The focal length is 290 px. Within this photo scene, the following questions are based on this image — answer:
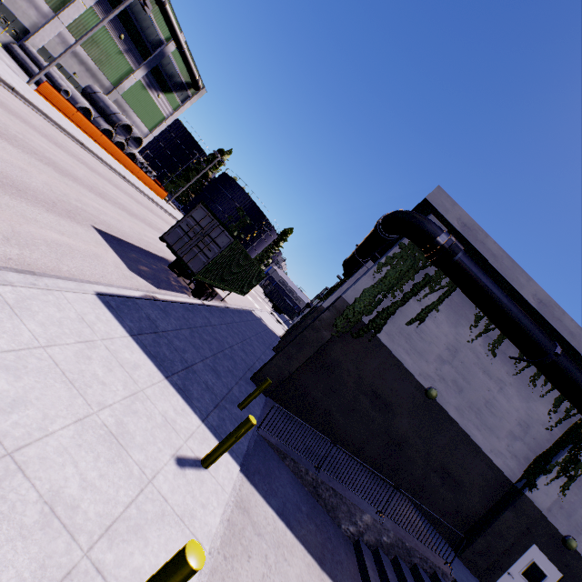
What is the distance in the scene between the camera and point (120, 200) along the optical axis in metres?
17.9

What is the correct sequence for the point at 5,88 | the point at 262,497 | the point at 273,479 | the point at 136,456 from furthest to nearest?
1. the point at 5,88
2. the point at 273,479
3. the point at 262,497
4. the point at 136,456

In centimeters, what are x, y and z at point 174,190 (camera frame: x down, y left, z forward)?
(-2051, 2386, 5941)

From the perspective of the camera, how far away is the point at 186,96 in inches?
1601

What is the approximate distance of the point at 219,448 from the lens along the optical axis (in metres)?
5.26

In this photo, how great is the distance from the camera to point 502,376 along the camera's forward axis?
38.6ft

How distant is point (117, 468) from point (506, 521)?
14.0 meters

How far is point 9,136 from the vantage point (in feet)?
34.1

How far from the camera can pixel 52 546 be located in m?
2.67

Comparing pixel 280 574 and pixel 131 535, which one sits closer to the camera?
pixel 131 535

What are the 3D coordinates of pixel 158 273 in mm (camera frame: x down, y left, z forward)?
(-795, 5929, 13039)

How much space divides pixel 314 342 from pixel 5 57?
30405 mm

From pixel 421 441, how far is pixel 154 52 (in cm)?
4443

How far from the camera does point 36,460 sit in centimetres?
310

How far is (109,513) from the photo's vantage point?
331 centimetres

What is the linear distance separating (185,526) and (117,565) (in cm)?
115

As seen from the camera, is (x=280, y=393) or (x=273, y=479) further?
(x=280, y=393)

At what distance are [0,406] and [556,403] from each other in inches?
646

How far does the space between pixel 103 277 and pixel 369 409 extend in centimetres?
1056

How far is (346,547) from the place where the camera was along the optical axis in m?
7.59

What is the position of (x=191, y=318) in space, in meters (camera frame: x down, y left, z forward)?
(1.06, 3.80, 11.09)

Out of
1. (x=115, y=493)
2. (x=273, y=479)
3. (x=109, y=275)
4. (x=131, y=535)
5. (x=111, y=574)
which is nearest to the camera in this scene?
(x=111, y=574)

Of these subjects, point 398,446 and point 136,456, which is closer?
point 136,456
